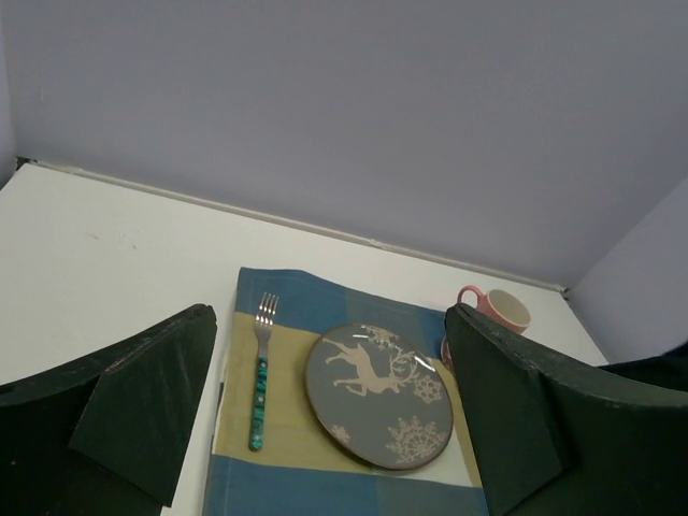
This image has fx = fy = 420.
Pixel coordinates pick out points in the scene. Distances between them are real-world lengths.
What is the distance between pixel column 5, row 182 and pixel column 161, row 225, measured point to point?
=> 240 mm
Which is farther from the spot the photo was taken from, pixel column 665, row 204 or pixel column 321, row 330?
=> pixel column 665, row 204
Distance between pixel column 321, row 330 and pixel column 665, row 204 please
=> 785 mm
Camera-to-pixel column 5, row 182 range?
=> 629 mm
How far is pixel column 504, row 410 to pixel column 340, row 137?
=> 653 mm
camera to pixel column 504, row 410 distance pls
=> 98 mm
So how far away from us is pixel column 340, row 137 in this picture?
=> 701 mm
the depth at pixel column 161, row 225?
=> 644 mm
